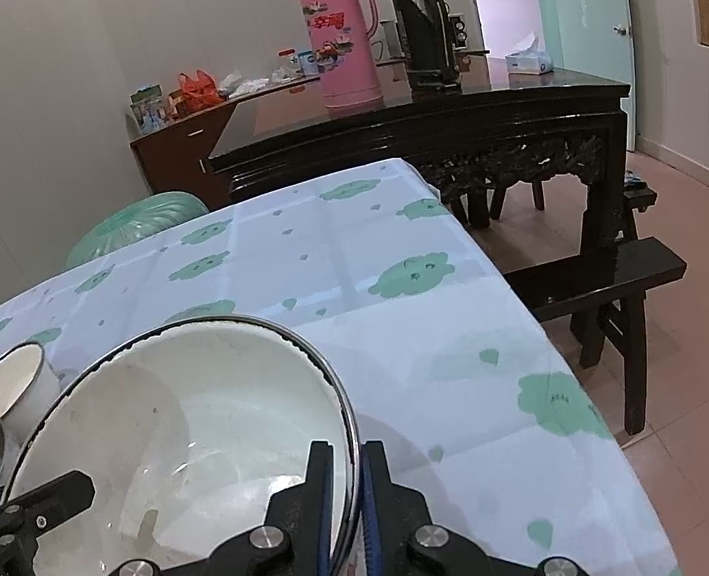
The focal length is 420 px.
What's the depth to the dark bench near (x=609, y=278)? It's 0.767 m away.
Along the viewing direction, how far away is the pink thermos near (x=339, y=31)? It's 0.750 m away.
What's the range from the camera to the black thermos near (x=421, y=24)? Approximately 0.742 m.
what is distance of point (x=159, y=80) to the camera Approximately 2.351 m.
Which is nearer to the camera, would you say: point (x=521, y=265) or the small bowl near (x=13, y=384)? The small bowl near (x=13, y=384) is nearer the lens.
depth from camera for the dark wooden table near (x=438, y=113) 0.761 m from the camera.
